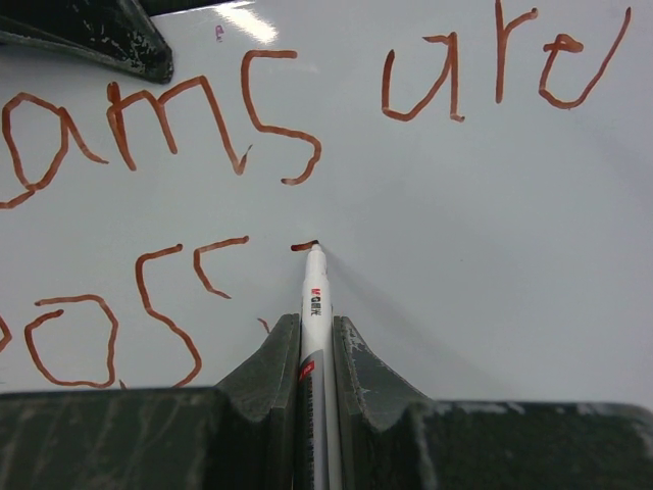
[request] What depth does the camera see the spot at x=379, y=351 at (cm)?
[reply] 20.4
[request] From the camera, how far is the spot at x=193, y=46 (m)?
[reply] 0.161
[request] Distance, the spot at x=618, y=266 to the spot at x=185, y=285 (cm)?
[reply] 19.4
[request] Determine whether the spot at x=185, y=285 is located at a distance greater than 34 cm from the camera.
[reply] no
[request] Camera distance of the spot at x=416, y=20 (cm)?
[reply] 16.3
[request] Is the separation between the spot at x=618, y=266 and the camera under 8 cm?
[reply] no
